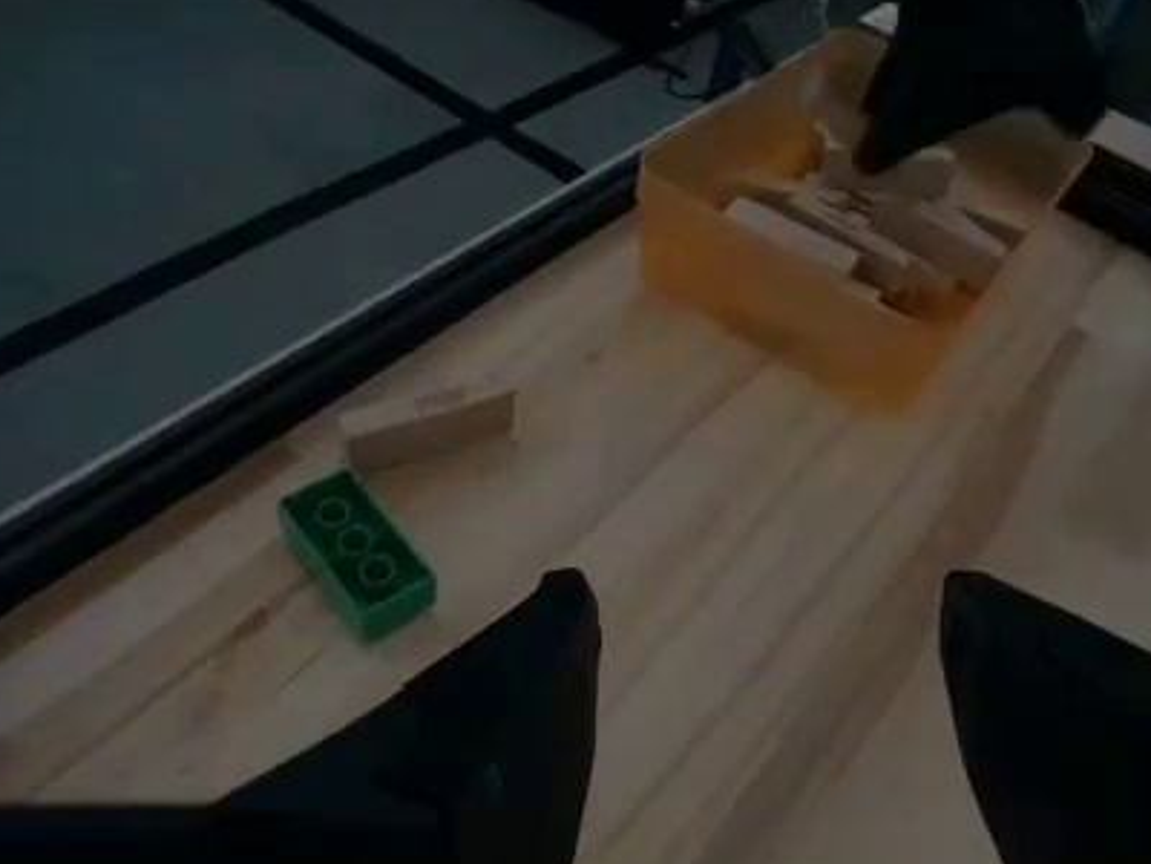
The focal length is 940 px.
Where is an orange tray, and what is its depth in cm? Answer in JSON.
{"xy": [784, 303], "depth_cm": 47.2}
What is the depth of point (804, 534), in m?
0.423
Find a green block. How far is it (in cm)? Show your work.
Pixel: (349, 542)
Opposite edges: (321, 579), (392, 526)
Apparent span = sqrt((392 - 321)^2 + (579 - 526)^2) = 89 px
True span: about 3.3 cm
Depth = focal length * true span / apparent span = 940 * 3.3 / 89 = 34.9 cm
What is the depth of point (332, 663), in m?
0.343
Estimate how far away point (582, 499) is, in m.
0.412
